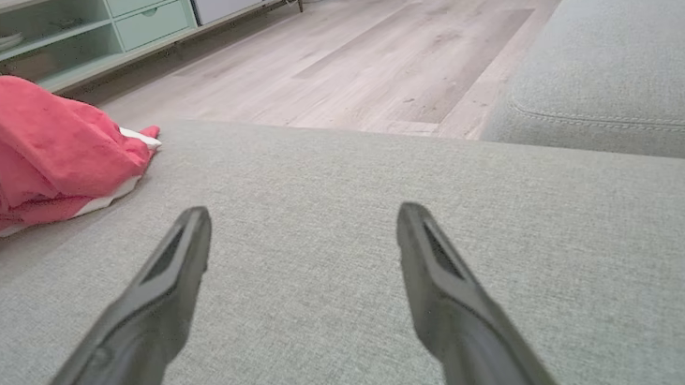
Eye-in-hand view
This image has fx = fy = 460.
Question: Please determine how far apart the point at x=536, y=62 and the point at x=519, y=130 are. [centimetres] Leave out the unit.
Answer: 13.3

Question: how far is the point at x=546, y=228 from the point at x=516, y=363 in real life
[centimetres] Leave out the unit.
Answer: 20.7

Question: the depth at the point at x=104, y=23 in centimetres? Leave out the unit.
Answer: 190.6

